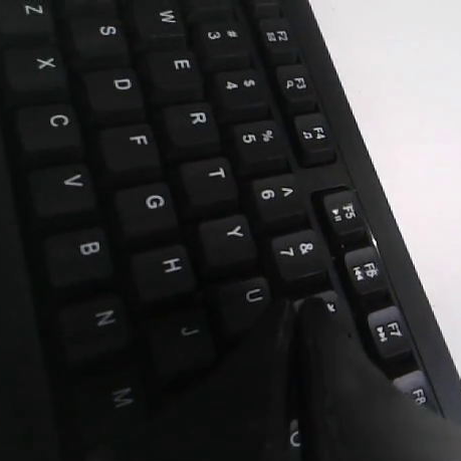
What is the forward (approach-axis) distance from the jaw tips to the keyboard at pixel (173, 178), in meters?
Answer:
0.039 m
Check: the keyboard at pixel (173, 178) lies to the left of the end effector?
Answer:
yes
